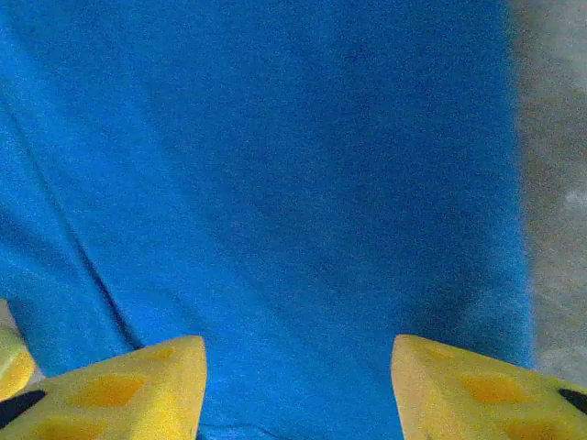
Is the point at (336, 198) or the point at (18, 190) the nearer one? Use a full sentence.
In the comparison between the point at (336, 198) and the point at (18, 190), the closer to the camera is the point at (336, 198).
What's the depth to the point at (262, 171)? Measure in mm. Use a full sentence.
The distance from the camera to the point at (262, 171) is 93 mm.
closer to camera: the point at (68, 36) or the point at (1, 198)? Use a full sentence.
Between the point at (68, 36) and the point at (1, 198), the one closer to the camera is the point at (68, 36).
